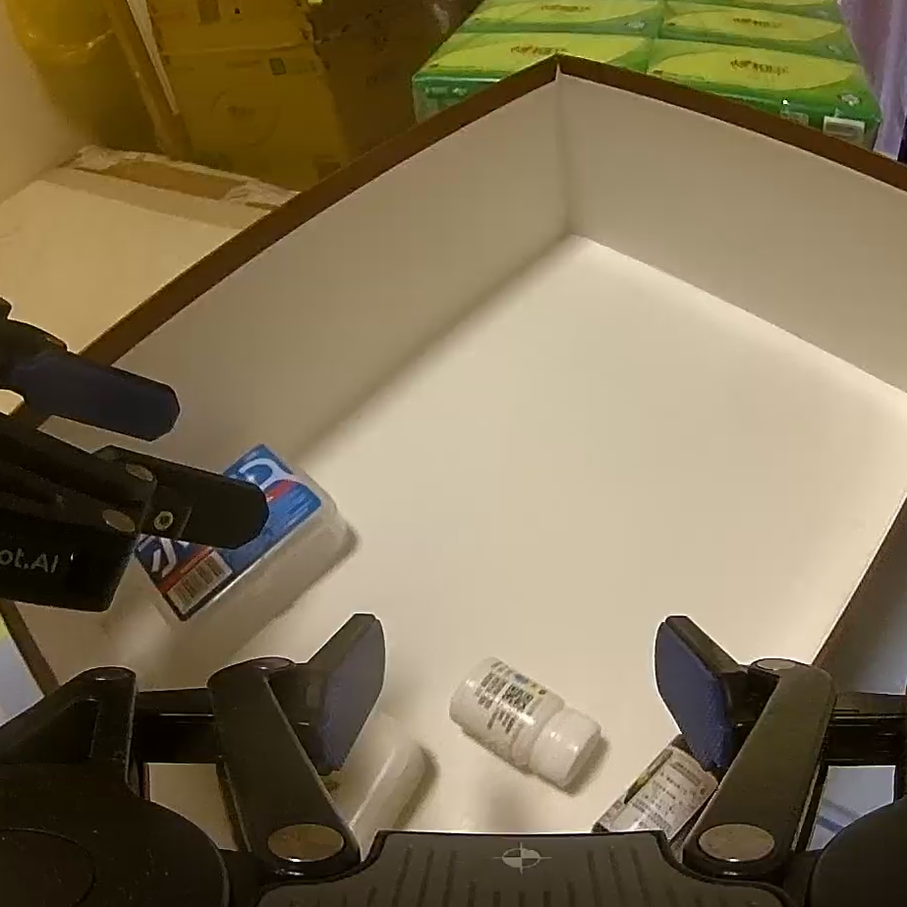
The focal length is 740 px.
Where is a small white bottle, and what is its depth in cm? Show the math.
Position in the image: (502, 708)
Endpoints: (462, 681), (586, 764)
Size in pixels = sqrt((586 - 462)^2 + (764 - 681)^2) = 149 px
Real size: about 5.1 cm
Distance = focal length * real size / size in pixels = 740 * 5.1 / 149 = 25.3 cm
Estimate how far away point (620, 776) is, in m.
0.242
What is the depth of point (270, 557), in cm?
27.8
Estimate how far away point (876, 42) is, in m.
1.092
